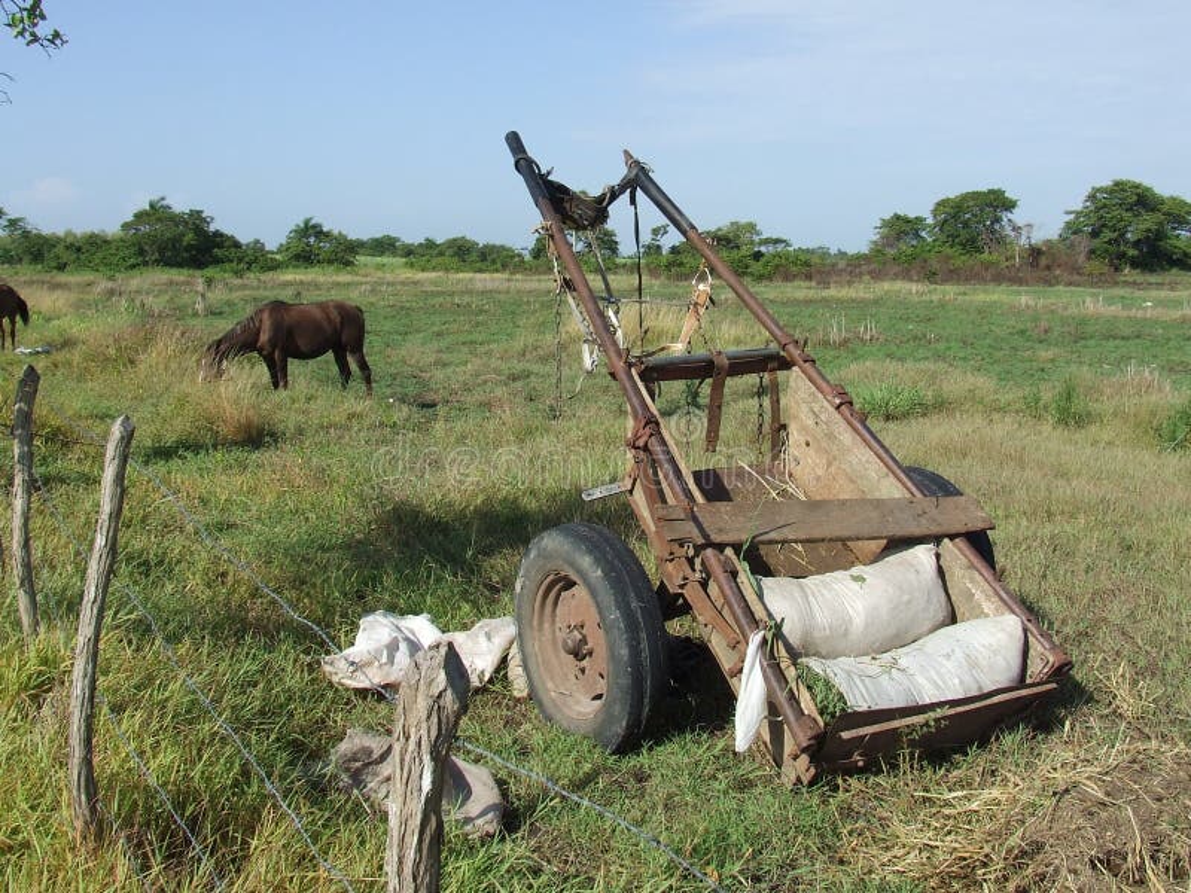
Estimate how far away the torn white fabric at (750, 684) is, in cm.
285.9
